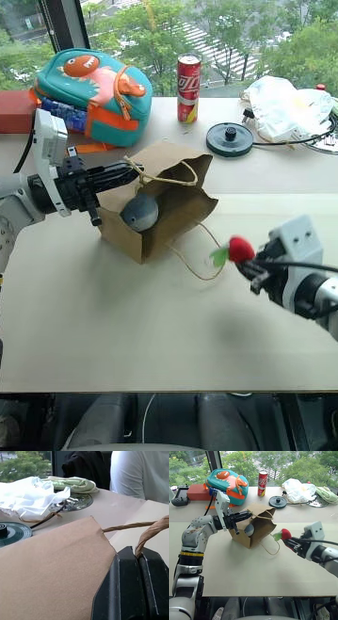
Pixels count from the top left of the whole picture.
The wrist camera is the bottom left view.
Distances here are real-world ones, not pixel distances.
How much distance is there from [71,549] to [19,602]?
40mm

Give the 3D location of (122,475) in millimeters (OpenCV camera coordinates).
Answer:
(146, -232, 834)

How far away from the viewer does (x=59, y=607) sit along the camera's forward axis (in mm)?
101

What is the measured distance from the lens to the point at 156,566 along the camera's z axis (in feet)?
0.234

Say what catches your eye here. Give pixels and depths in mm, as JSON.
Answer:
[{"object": "white T-shirt", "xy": [158, 457], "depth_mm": 835}]

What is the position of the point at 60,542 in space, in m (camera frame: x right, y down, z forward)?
(-0.015, 0.005, 0.139)

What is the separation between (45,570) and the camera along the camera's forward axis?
0.123m

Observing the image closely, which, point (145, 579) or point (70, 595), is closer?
point (145, 579)

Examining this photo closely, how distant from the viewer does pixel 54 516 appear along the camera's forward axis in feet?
1.828

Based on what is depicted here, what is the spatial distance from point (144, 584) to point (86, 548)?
0.209 ft

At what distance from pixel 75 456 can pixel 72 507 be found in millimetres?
423

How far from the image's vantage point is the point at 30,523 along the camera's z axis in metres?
0.523

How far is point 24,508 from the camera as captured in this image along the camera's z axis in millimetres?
526

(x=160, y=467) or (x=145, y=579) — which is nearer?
(x=145, y=579)

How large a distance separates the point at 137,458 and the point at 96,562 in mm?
799

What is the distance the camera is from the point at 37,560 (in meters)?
0.130

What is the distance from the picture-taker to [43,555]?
0.436ft
